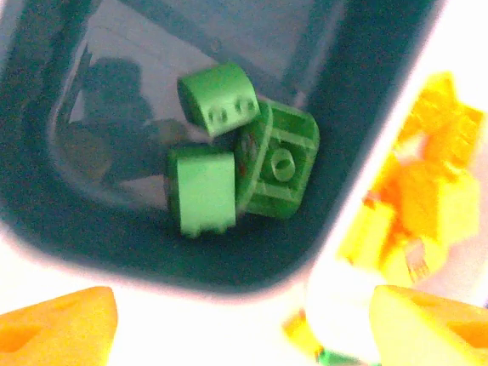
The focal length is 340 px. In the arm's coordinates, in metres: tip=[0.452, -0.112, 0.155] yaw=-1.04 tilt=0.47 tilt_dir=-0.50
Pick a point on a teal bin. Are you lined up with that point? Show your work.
Teal bin: pixel (24, 203)
Spot straight below the gripper: (159, 192)
Gap right in the picture ≈ -0.063 m
Gap up in the picture ≈ 0.015 m, ignoring height (the point only appears below the landing spot because of the viewpoint)
Picture right, in the arm's axes = (cos(yaw), sin(yaw)) = (cos(-1.04), sin(-1.04)) = (0.506, -0.862)
Picture up, in the arm's axes = (-sin(yaw), cos(yaw)) = (0.862, 0.506)
Move = gap right · picture right + gap up · picture up = -0.063 · (0.506, -0.862) + 0.015 · (0.862, 0.506) = (-0.019, 0.062) m
New position = tip + move = (0.452, -0.112) + (-0.019, 0.062) = (0.433, -0.050) m
Length of the move = √((-0.019)² + 0.062²) = 0.065 m
Lined up (within 0.02 m)? 0.065 ≥ 0.02, so no
